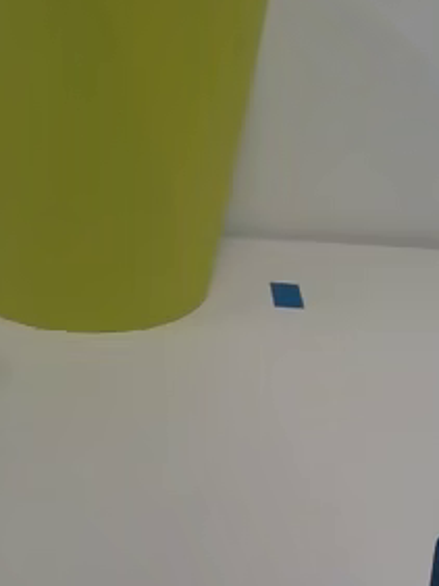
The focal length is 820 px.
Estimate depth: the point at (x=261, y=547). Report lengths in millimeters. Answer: 309 millimeters
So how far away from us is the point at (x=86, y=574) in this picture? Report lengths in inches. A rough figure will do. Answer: 11 inches
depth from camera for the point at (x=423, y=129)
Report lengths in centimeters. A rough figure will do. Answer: 60 centimeters
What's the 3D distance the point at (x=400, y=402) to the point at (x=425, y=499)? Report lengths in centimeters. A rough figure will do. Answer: 8 centimeters
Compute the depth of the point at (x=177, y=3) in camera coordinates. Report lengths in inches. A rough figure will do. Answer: 15 inches
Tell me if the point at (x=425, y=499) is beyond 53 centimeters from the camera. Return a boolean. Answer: False
